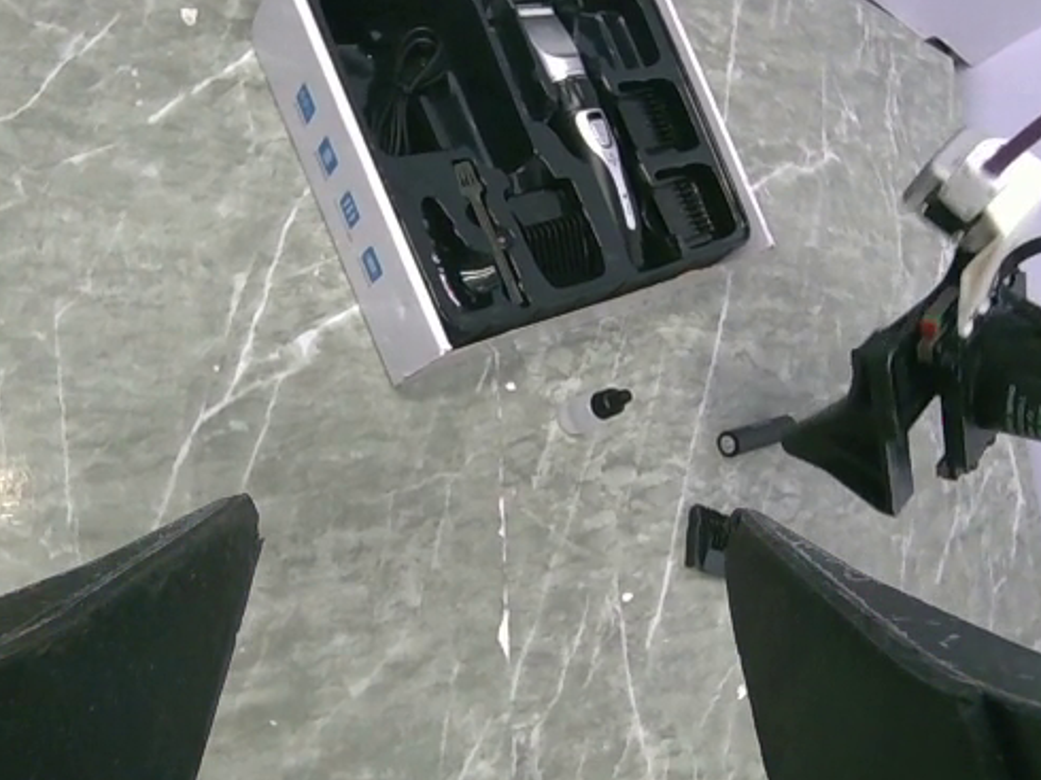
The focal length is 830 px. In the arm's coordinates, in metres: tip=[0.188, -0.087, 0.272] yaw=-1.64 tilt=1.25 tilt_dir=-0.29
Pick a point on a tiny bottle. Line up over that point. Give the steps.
Tiny bottle: at (583, 415)
Going straight down, the gripper lands at: (175, 612)
Offset right in the picture ≈ 0.218 m
Offset up in the picture ≈ 0.129 m
Picture right, in the arm's axes = (cos(yaw), sin(yaw)) = (cos(-1.64), sin(-1.64)) = (-0.069, -0.998)
Picture up, in the arm's axes = (-sin(yaw), cos(yaw)) = (0.998, -0.069)
Move = offset right × picture right + offset up × picture up = 0.218 × (-0.069, -0.998) + 0.129 × (0.998, -0.069) = (0.114, -0.226) m
Goal = tip + move = (0.188, -0.087) + (0.114, -0.226) = (0.302, -0.313) m
Length of the move = √(0.114² + (-0.226)²) = 0.253 m
Lined up before the move (within 0.02 m)? 0.253 ≥ 0.02, so no
